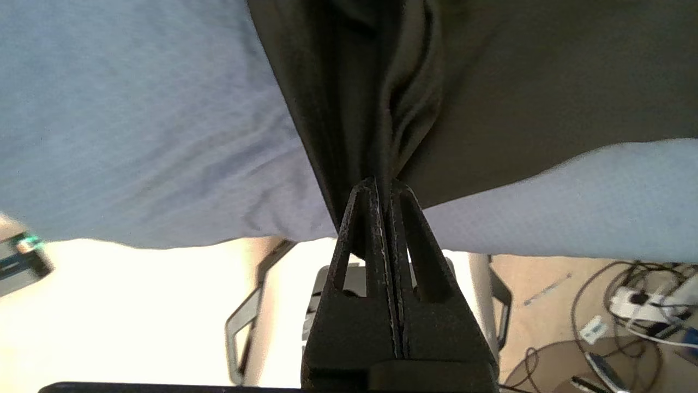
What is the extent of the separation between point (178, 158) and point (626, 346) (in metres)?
1.427

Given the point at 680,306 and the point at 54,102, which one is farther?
the point at 680,306

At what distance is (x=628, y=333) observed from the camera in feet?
3.633

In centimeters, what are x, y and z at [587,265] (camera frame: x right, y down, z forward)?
(71.9, 19.0, 106.1)

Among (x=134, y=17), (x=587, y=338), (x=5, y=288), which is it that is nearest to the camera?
(x=134, y=17)

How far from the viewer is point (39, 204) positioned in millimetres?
262

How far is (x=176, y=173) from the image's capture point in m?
0.260

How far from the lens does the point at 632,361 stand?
44.67 inches

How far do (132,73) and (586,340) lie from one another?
1.327 m

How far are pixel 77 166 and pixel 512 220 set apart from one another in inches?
13.55

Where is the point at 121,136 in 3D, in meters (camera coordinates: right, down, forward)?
(-0.157, -0.045, 0.241)

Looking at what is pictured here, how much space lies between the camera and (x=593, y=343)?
3.623ft

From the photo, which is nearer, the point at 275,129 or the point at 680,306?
the point at 275,129

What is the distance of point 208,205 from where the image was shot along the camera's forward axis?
0.282m

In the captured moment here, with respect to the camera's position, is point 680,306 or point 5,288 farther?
point 680,306

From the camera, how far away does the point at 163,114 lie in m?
0.236

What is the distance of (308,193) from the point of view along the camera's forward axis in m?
0.280

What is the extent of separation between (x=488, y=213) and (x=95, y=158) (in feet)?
1.004

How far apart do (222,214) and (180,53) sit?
0.411 feet

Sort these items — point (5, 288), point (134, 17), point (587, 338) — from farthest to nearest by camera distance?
point (587, 338)
point (5, 288)
point (134, 17)

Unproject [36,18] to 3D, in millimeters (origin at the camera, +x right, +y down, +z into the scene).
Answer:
(-188, -110, 210)

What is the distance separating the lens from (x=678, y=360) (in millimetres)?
1168

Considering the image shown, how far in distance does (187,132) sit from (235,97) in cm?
4.3
